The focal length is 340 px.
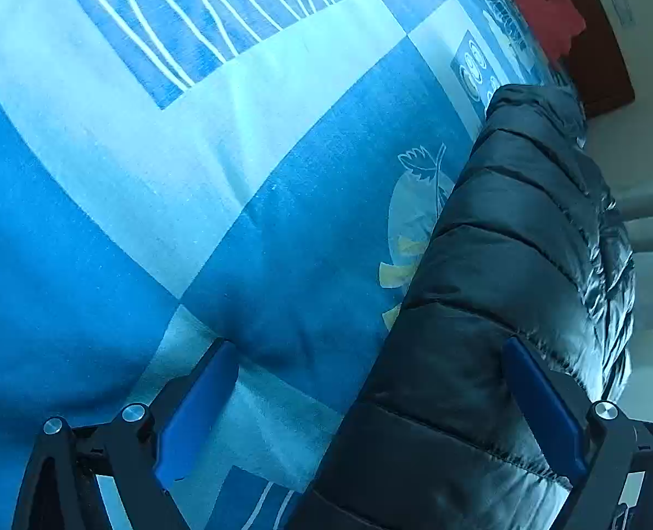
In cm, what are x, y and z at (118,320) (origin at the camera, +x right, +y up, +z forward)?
(-6.4, -1.7, 8.8)

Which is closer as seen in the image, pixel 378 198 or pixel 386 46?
pixel 378 198

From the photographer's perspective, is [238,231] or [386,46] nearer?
[238,231]

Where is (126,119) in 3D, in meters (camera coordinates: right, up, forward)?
(-0.070, 0.047, 0.092)

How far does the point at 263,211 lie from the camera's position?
126 mm

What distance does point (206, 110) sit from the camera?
0.112 meters

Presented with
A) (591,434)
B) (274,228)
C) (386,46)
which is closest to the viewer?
(591,434)

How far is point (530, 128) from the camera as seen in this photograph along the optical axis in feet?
0.521

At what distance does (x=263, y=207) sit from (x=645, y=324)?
0.885 m

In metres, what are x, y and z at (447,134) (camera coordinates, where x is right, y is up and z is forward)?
(0.087, 0.096, 0.223)

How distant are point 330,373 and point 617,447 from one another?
0.357 feet

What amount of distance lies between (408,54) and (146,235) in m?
0.219

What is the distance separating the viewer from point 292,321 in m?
0.129

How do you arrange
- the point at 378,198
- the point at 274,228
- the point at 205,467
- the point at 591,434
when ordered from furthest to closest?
the point at 378,198 → the point at 274,228 → the point at 205,467 → the point at 591,434

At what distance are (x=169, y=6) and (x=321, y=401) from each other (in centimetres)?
17.7

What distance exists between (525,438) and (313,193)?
0.418 ft

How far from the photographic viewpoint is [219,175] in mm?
115

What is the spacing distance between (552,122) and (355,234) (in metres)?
0.149

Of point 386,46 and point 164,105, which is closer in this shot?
point 164,105

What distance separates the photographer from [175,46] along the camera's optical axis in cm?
10.2

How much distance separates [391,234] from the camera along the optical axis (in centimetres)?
16.9

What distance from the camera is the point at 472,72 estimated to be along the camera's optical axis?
0.291 metres

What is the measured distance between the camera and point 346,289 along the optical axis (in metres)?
0.147
